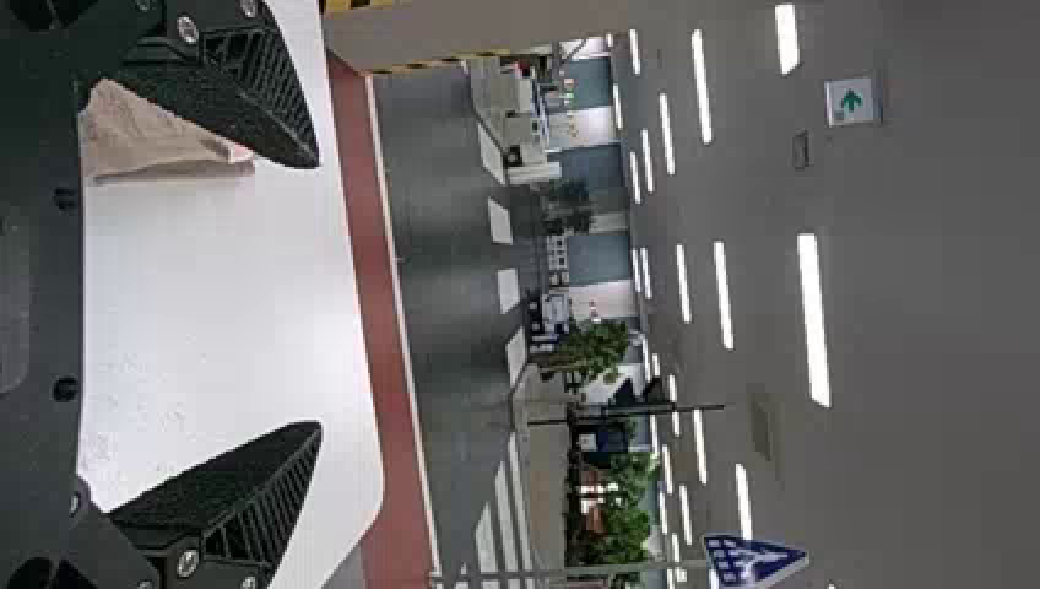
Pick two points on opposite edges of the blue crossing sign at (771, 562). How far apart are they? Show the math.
True size ≈ 47.4 cm
Edge pixels: (710, 562), (808, 562)
Size in the image = 808 - 710 = 98 px
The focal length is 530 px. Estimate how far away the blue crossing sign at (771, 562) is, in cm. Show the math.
Distance from the camera = focal length * true size / size in the image = 530 * 47.4 / 98 = 256.3 cm
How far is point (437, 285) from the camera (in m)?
3.992
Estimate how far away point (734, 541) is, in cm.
289.6
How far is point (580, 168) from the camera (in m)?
8.883
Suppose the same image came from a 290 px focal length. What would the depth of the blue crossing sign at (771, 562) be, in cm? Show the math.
Distance from the camera = focal length * true size / size in the image = 290 * 47.4 / 98 = 140.3 cm
